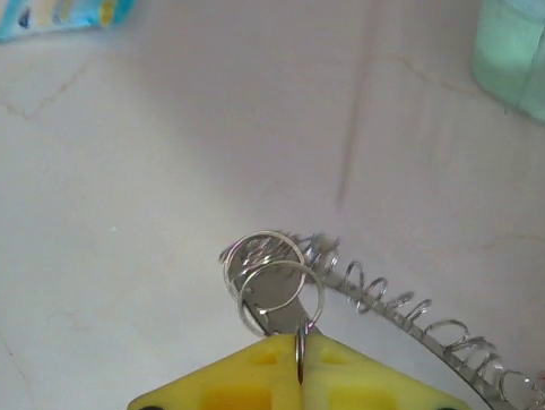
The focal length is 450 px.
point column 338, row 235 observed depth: 291 mm
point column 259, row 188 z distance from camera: 320 mm
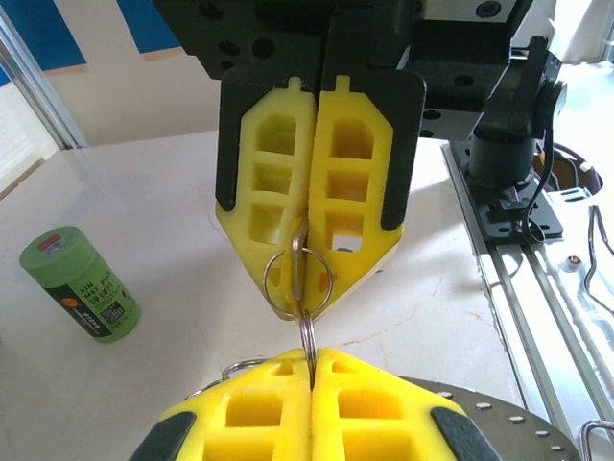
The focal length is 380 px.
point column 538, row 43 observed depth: 305 mm
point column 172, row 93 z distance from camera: 723 mm
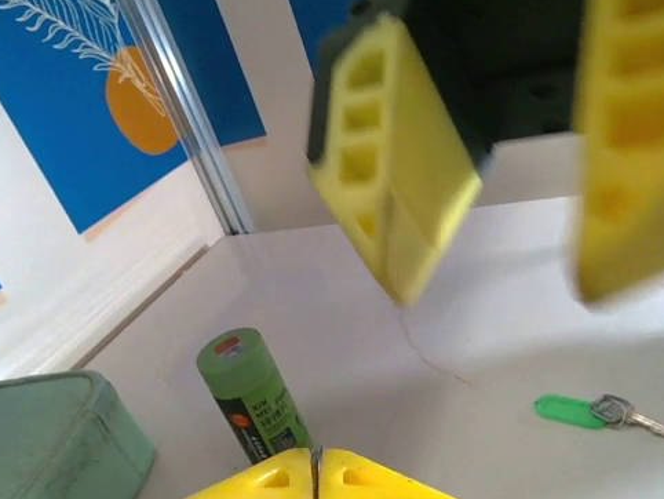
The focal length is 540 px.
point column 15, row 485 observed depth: 339 mm
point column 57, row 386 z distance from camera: 436 mm
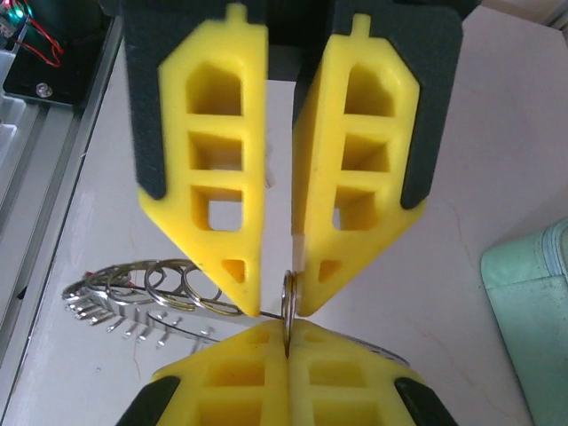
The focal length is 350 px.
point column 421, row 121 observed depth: 72 mm
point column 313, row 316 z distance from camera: 326 mm
